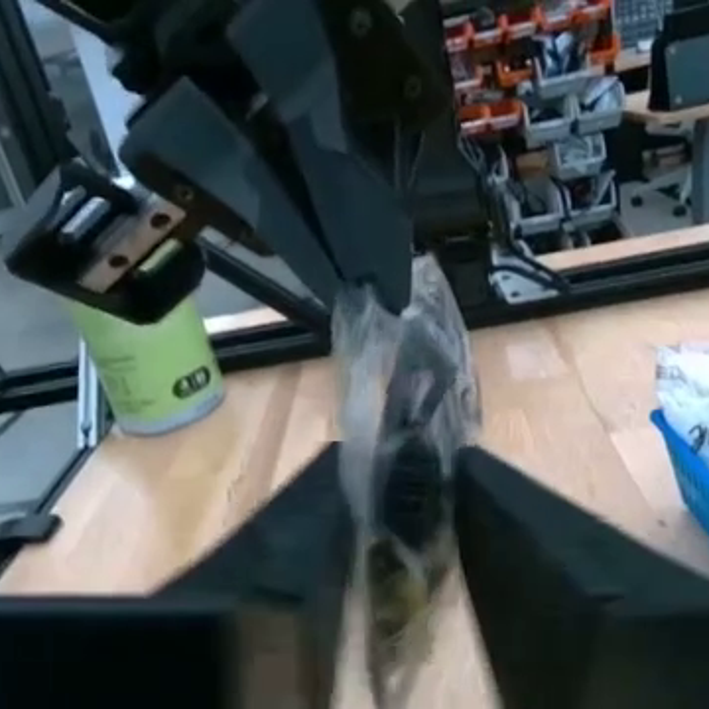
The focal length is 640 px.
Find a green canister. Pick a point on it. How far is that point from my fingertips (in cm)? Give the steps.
Where the fingertips would meet: at (397, 466), depth ≈ 10.9 cm
Green canister: at (156, 363), depth ≈ 54.6 cm
Forward = object depth - fingertip depth = 54.6 - 10.9 = 43.7 cm
Right of the fingertips ≈ -16.4 cm
Down from the fingertips ≈ -1.3 cm
Distance = √(forward² + right² + down²) = √(43.7² + (-16.4)² + (-1.3)²) = 46.7 cm
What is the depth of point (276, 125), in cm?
16.3
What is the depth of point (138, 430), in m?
0.57
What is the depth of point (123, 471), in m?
0.53
